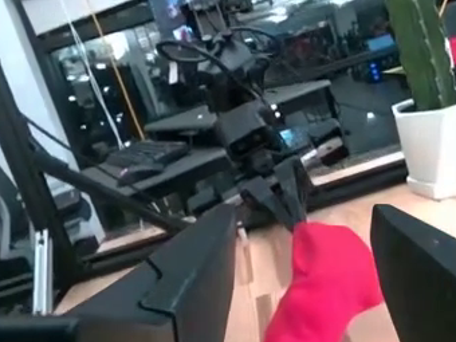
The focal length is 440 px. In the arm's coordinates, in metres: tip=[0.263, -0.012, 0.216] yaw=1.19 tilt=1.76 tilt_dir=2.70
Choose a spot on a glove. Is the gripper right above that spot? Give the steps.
Glove: pixel (322, 294)
Where the gripper would land: below the picture
Error right in the picture ≈ -0.010 m
Error up in the picture ≈ 0.229 m
Picture right, in the arm's axes = (cos(yaw), sin(yaw)) = (cos(1.19), sin(1.19)) = (0.372, 0.928)
Picture up, in the arm's axes = (-sin(yaw), cos(yaw)) = (-0.928, 0.372)
Move = error right × picture right + error up × picture up = -0.010 × (0.372, 0.928) + 0.229 × (-0.928, 0.372) = (-0.216, 0.076) m
Goal = tip + move = (0.263, -0.012) + (-0.216, 0.076) = (0.047, 0.064) m
Distance to move = √((-0.216)² + 0.076²) = 0.229 m
Lined up (within 0.02 m)? 0.229 ≥ 0.02, so no
